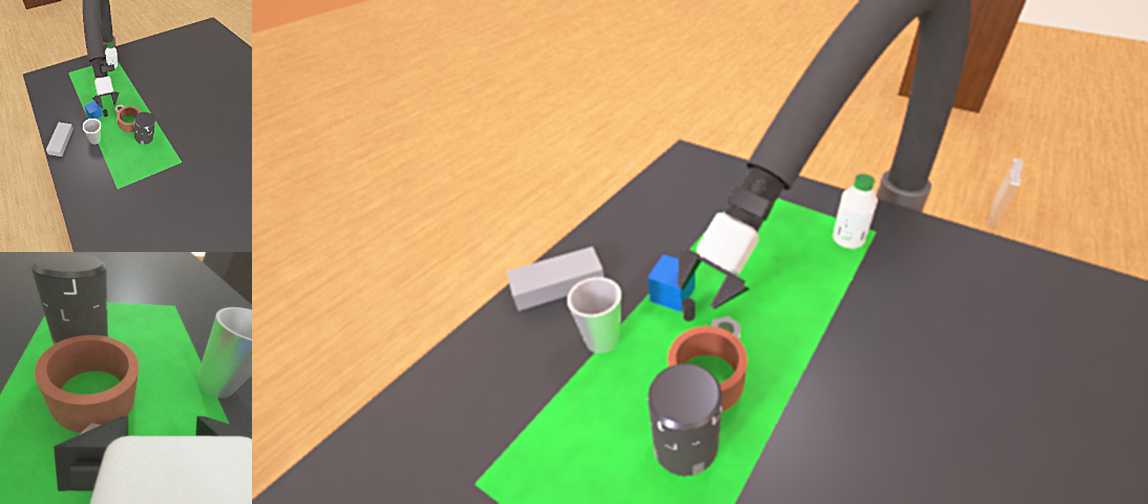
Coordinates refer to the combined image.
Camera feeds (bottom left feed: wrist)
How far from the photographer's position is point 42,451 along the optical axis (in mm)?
164

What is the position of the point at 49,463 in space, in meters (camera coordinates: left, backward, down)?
(0.064, -0.158, 0.072)

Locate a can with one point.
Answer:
(72,294)

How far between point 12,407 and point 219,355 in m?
0.217

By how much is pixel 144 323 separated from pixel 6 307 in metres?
0.251

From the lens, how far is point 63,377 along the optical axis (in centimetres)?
21.2

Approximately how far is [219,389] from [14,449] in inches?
8.39

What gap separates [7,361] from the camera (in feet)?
0.792

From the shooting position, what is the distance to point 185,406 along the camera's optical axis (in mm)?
204

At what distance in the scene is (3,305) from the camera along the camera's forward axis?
344 millimetres

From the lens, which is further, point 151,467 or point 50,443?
point 50,443

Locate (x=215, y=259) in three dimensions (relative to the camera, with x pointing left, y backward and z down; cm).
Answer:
(-54.0, -106.9, -70.8)

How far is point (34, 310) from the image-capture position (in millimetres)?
337

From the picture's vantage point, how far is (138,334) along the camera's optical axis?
301 millimetres

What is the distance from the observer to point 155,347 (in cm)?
27.8

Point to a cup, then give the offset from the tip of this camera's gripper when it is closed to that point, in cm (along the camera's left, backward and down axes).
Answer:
[238,350], offset (-7.5, -3.4, -5.8)

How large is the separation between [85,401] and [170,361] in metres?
0.152
